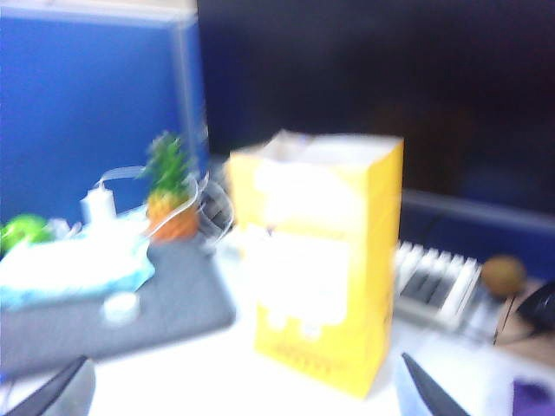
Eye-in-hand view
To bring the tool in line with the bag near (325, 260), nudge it right.
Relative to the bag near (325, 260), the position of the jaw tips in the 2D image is lower.
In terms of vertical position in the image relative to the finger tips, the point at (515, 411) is further down.
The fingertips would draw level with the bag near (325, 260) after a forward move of 23.8 centimeters.
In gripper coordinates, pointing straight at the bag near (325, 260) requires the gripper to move down.
